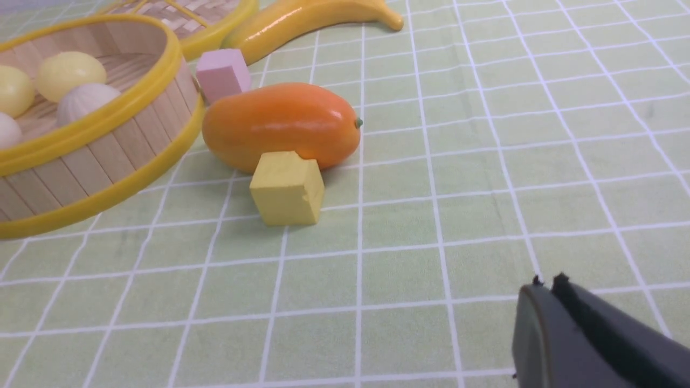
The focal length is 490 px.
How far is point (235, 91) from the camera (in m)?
0.436
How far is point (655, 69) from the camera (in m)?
0.379
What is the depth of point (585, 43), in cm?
42.0
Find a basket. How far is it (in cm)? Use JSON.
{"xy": [82, 165], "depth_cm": 34.5}
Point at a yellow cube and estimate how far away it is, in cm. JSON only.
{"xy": [286, 186], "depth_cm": 30.6}
